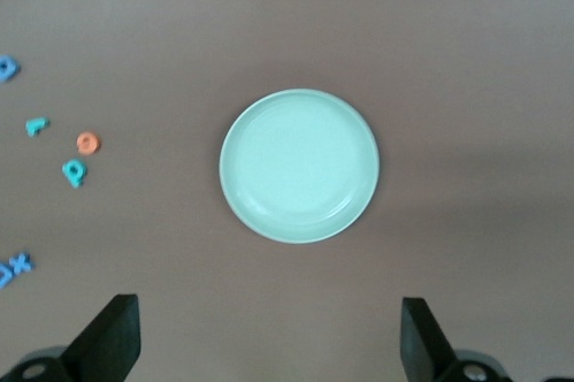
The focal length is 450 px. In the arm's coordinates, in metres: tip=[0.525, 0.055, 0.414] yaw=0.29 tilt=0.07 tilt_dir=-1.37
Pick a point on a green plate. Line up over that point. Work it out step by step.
Green plate: pixel (299, 150)
Going straight down, the gripper lands at: (294, 134)
Offset right in the picture ≈ 0.006 m
Offset up in the picture ≈ -0.021 m
Picture right, in the arm's axes = (cos(yaw), sin(yaw)) = (cos(0.29), sin(0.29)) = (0.958, 0.286)
Picture up, in the arm's axes = (-sin(yaw), cos(yaw)) = (-0.286, 0.958)
Move = offset right * picture right + offset up * picture up = 0.006 * (0.958, 0.286) + (-0.021) * (-0.286, 0.958) = (0.012, -0.018) m
Target = tip + move = (0.525, 0.055) + (0.012, -0.018) = (0.537, 0.037) m
Length of the move = sqrt(0.012^2 + (-0.018)^2) = 0.022 m
Lined up to begin with (within 0.02 m)? 0.022 >= 0.02, so no
